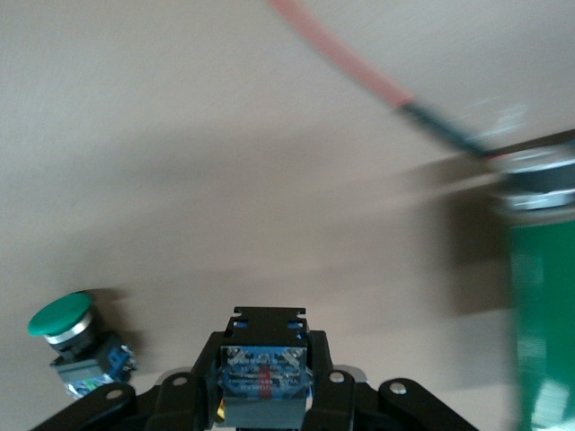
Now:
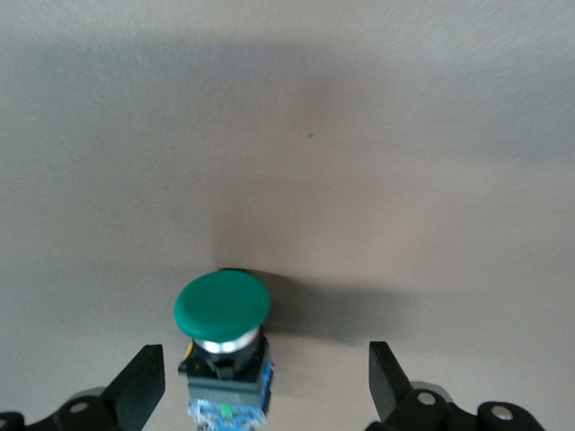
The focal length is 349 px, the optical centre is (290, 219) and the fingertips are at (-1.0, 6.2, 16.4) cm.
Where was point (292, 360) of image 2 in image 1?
[147, 345]
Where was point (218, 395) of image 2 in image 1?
[77, 374]
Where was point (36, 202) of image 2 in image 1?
out of view
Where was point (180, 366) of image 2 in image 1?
[51, 362]
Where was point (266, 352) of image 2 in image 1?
[110, 340]
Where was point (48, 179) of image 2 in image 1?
out of view
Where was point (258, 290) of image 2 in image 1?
[79, 299]
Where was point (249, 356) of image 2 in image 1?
[88, 343]
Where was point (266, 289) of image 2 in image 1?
[86, 299]
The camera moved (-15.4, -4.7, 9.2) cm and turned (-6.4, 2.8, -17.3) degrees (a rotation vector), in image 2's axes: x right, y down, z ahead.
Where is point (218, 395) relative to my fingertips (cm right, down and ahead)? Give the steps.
Match in image 1: (77, 374)
Lens distortion: small
Without the rotation = (77, 374) rotated by (6.4, -2.8, 17.3) degrees = (29, 263)
Parallax in x = 29 - 218 = -189 px
Pixels from centre = 29 - 290 = -261 px
Depth = (focal length * move right - pixels from centre * move ahead) / parallax = (349 * (-15.4) - (-261) * 9.2) / (-189) = (-5374.6 - (-2401.2)) / (-189) = -2973.4 / (-189) = 15.7 cm
Right of the camera = (x - centre x) * depth / focal length = (218 - 290) * 15.7 / 349 = -3.2 cm
Down from the camera = (y - centre y) * depth / focal length = (395 - 219) * 15.7 / 349 = 7.9 cm
From the fingertips = (right, down, depth) - fingertips = (-3.2, 7.9, 15.7) - (-1.0, 6.2, 16.4) = (-2.2, 1.7, -0.7) cm
Would closing now pinch that exact spot? maybe
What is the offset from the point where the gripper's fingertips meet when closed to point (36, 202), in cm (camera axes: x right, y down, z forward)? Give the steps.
Match in image 1: out of view, so can't triangulate
Depth: about 15.1 cm
Right of the camera = (x - centre x) * depth / focal length = (36 - 290) * 15.1 / 349 = -11.0 cm
Down from the camera = (y - centre y) * depth / focal length = (202 - 219) * 15.1 / 349 = -0.7 cm
From the fingertips = (right, down, depth) - fingertips = (-11.0, -0.7, 15.1) - (-1.0, 6.2, 16.4) = (-10.0, -6.9, -1.3) cm
Would closing now pinch that exact spot? no
